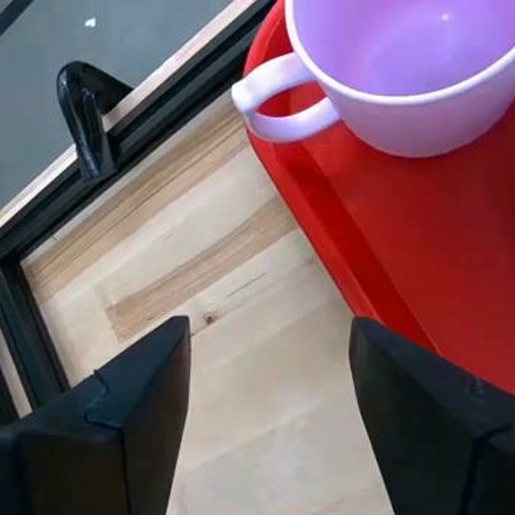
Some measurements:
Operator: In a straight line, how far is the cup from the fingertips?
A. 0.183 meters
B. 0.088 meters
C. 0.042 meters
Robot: A. 0.183 meters
